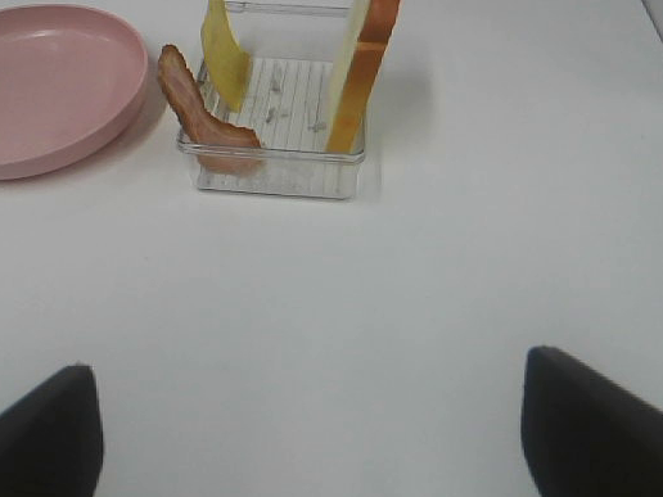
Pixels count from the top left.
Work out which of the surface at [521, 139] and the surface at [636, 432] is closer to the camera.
That's the surface at [636, 432].
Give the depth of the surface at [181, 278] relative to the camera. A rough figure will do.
About 43 centimeters from the camera.
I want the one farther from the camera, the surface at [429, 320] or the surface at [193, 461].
It's the surface at [429, 320].
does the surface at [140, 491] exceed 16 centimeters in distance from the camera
yes
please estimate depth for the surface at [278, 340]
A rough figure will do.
About 40 centimeters from the camera.
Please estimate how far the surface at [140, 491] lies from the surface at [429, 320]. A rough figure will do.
Best guess: 20 centimeters.
